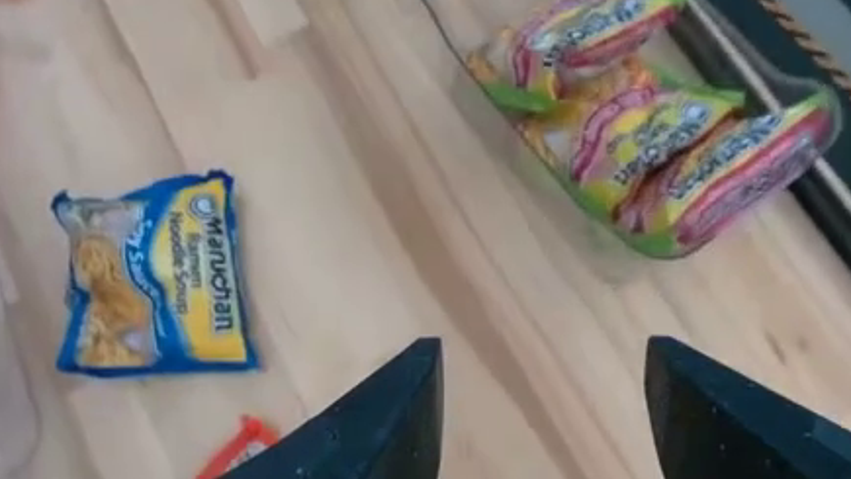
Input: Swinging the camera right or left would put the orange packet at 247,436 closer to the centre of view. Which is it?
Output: left
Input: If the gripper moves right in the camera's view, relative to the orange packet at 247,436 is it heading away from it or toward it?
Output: away from it
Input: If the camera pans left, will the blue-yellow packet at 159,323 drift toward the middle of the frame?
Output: yes
